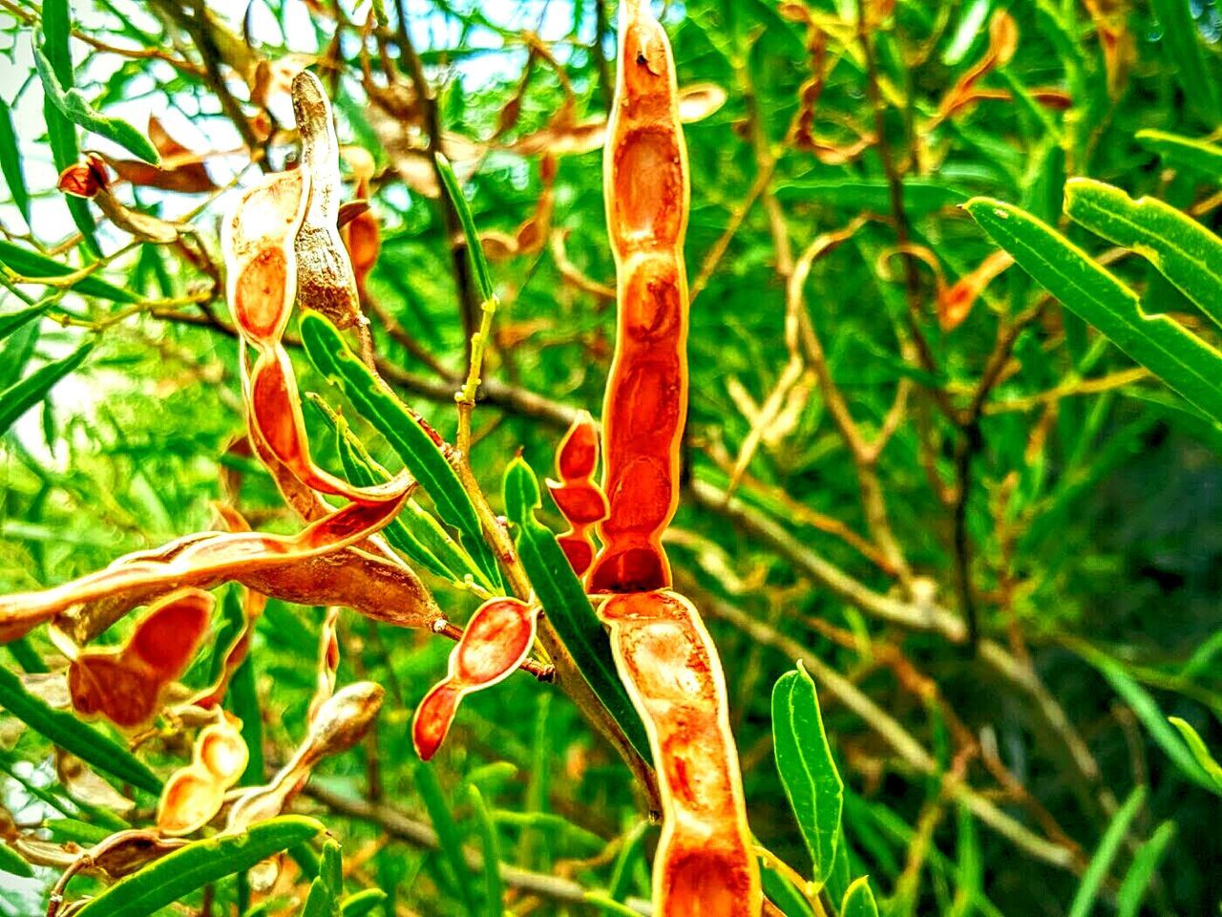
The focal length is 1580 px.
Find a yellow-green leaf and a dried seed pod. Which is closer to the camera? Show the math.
Yellow-green leaf: pixel (807, 767), depth ≈ 20.4 cm
Dried seed pod: pixel (475, 667), depth ≈ 18.2 cm
Compare the depths: 18.2 < 20.4
Closer: dried seed pod
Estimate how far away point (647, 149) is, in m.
0.192
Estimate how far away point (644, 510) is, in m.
0.191
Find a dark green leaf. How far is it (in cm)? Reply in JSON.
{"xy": [566, 601], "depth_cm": 18.7}
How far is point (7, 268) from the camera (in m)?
0.265
